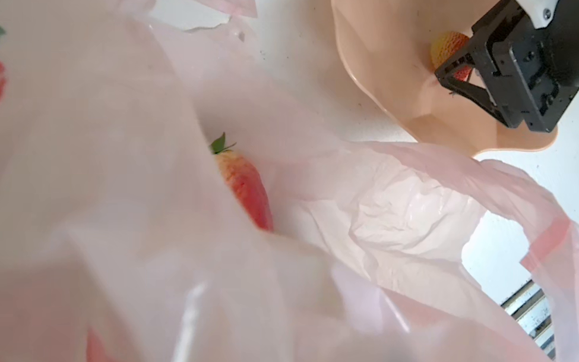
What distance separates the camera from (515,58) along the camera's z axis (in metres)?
0.205

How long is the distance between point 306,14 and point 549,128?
193 millimetres

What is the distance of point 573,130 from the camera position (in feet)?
1.174

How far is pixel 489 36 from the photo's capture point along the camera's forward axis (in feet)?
0.729

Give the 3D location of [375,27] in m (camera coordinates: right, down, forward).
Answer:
(0.071, -0.118, 0.310)

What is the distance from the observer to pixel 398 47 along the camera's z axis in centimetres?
31.6

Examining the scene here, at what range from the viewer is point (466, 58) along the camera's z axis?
0.884 ft

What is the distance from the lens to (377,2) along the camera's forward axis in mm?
309

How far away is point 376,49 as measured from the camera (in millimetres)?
312

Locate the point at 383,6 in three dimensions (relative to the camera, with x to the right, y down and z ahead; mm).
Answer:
(78, -134, 310)

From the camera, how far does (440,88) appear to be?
0.322 meters

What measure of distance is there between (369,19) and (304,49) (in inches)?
2.34

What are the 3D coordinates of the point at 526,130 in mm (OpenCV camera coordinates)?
(193, -38, 286)

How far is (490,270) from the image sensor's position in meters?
0.349
